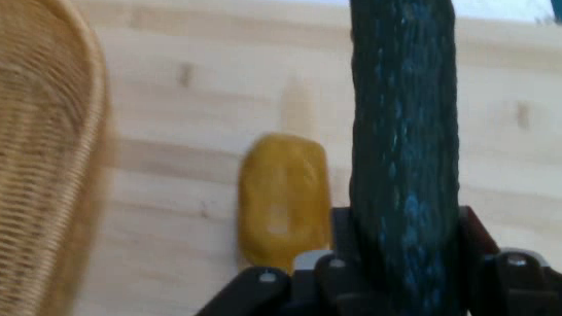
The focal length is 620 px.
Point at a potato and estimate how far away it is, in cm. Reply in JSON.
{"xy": [284, 200], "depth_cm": 36.3}
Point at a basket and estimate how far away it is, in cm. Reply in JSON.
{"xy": [20, 155], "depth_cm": 44.5}
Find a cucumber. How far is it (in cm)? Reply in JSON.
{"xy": [402, 104], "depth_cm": 15.4}
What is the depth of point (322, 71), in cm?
45.9
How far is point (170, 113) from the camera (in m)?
0.45
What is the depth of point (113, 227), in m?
0.42
